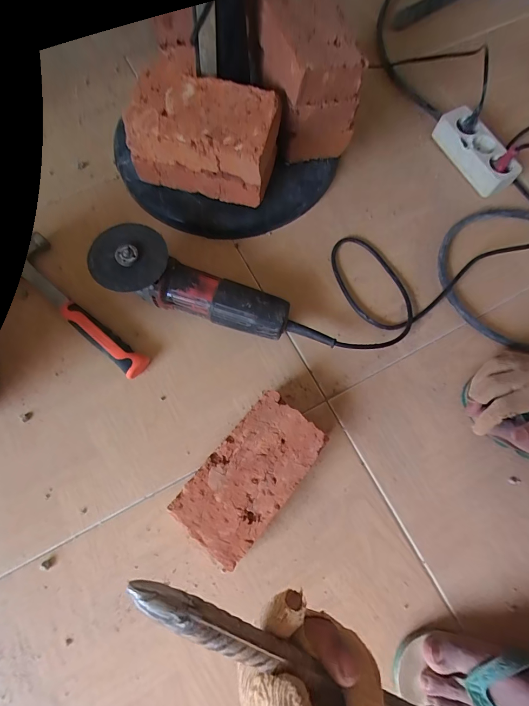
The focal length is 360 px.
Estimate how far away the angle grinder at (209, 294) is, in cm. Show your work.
Endpoints: (87, 255), (335, 340)
Physical size ≈ 35.2 cm
Size in the image = √((335 - 87)² + (340 - 255)²) = 262 px
Depth = focal length × physical size / size in the image = 360 × 35.2 / 262 = 48.4 cm
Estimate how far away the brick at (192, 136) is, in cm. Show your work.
Endpoints: (123, 116), (276, 154)
Physical size ≈ 21.1 cm
Size in the image = √((276 - 123)² + (154 - 116)²) = 158 px
Depth = focal length × physical size / size in the image = 360 × 21.1 / 158 = 48.1 cm
